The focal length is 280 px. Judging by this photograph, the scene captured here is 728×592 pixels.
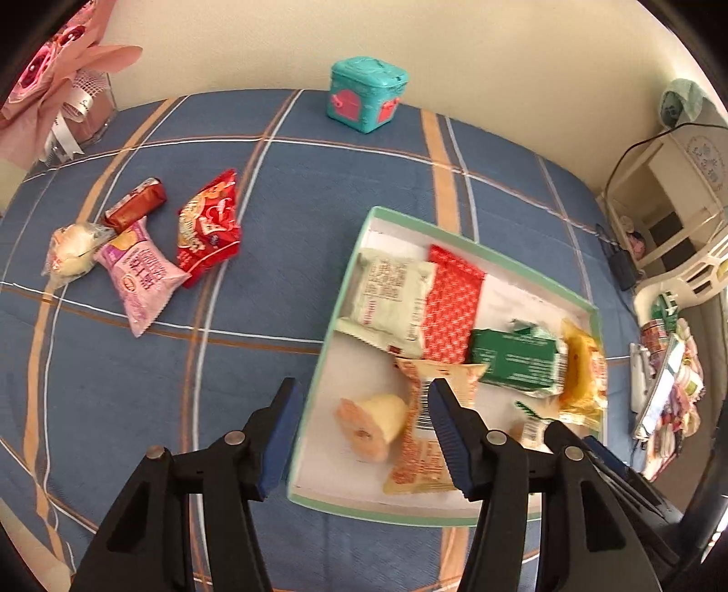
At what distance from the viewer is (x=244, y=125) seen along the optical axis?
0.270 m

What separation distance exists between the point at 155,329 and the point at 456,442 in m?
0.225

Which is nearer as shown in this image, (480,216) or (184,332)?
(184,332)

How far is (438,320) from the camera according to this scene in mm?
216

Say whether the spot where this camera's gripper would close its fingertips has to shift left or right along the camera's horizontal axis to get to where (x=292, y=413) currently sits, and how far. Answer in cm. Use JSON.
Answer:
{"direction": "left", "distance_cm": 2.5}

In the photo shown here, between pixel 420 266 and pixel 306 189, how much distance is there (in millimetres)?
131

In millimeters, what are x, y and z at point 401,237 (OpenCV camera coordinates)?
(35, -70, 248)

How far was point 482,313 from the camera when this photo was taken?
241mm

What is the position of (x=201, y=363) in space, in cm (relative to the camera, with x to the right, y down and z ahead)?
(-12.1, 3.8, 18.3)

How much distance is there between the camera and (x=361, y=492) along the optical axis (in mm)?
174

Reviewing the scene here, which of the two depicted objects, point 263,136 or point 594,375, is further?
point 263,136

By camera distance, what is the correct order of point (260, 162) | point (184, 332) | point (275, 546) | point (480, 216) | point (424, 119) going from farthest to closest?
point (424, 119) > point (480, 216) > point (260, 162) > point (184, 332) > point (275, 546)

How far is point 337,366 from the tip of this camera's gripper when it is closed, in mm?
72

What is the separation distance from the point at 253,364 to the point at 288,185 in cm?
17.2

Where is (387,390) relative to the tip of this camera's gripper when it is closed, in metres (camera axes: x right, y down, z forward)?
(0.018, 0.022, 0.071)

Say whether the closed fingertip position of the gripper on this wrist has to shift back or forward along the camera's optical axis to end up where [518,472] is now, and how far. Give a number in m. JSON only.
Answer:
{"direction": "back", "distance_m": 0.073}

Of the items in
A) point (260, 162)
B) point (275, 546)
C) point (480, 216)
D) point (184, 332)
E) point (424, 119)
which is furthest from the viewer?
point (424, 119)

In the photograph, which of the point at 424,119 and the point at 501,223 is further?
the point at 424,119

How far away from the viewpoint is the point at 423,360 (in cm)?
18.8

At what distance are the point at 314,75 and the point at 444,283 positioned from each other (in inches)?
15.75

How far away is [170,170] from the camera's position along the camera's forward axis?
0.230m

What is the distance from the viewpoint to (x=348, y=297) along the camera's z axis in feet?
0.676

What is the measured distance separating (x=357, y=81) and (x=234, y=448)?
343mm

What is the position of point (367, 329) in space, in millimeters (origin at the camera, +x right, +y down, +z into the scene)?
(3, 11, 197)

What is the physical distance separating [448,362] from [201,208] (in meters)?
0.226

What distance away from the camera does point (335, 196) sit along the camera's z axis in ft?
0.826

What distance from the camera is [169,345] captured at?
18.1cm
